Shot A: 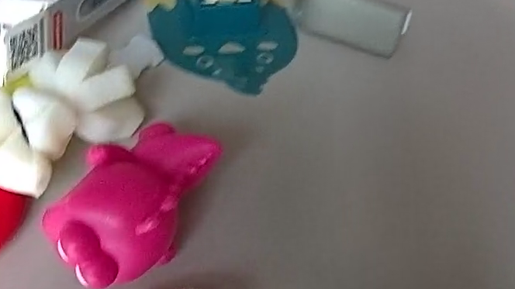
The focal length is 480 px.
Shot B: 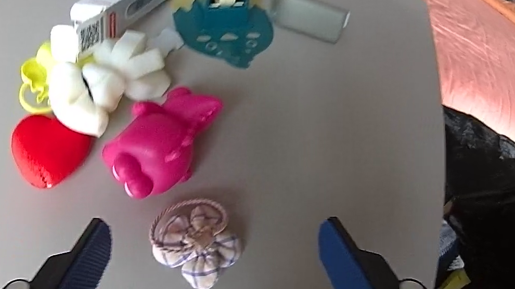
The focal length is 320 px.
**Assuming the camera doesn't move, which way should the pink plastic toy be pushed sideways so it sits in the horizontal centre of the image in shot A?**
Right

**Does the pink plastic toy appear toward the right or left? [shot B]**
Left

